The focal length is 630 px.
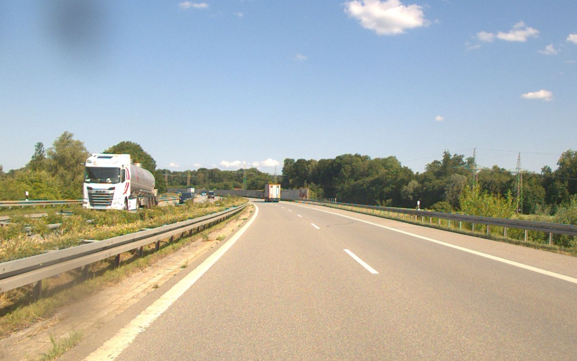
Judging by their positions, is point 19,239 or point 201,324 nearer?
point 201,324

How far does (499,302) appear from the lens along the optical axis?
29.7ft

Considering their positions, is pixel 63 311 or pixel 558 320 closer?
pixel 558 320

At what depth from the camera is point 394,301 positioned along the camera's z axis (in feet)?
30.0

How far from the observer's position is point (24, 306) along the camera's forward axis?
7.75m

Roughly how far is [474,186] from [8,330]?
115 feet

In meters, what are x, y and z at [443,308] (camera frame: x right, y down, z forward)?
(2.13, 1.69, 8.59)

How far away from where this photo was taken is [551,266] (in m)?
13.6

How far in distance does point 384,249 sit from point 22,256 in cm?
1239

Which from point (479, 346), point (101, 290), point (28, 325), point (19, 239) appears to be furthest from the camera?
point (101, 290)

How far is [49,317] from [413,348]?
4.46 meters

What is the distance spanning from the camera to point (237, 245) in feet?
64.8

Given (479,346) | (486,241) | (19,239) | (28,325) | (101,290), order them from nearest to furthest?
(479,346) < (28,325) < (19,239) < (101,290) < (486,241)

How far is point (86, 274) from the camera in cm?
1033

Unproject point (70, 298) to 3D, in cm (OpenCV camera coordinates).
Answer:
(-304, 156, 882)

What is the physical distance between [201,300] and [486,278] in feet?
18.2

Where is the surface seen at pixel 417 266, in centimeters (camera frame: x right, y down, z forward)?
(284, 180, 1372)

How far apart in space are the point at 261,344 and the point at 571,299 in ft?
17.6

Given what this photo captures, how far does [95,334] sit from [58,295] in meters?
2.18

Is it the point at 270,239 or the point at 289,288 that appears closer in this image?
the point at 289,288

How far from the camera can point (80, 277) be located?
33.6 feet

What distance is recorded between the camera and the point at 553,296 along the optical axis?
9.56m

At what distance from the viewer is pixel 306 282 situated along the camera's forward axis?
11.2m
